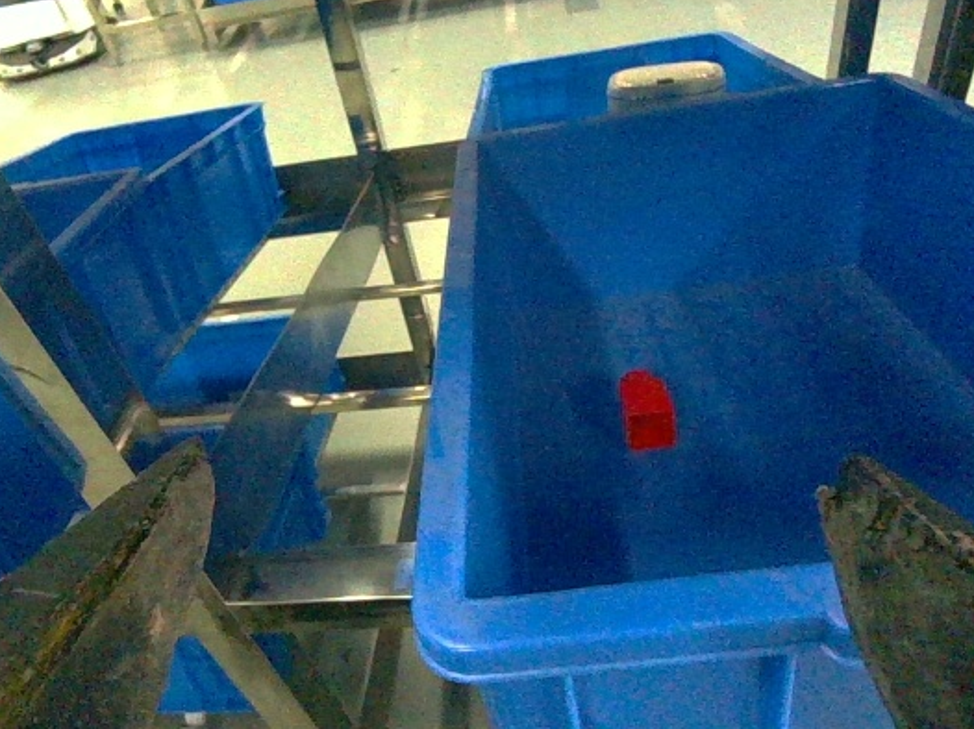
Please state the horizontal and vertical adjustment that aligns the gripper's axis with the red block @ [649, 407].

Right: 0.119 meters and down: 0.247 meters.

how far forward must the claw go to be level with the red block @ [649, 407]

0.323 meters.

